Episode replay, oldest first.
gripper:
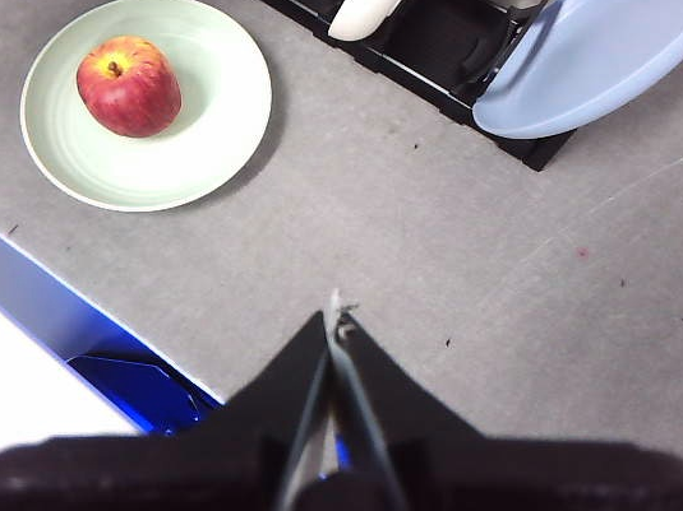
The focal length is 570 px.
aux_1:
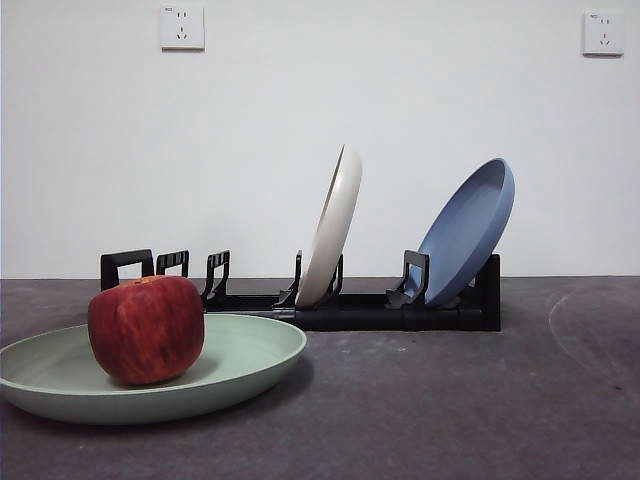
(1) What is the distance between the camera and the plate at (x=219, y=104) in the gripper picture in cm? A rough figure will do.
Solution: approx. 49 cm
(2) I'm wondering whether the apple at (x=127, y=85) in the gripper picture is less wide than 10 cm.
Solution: yes
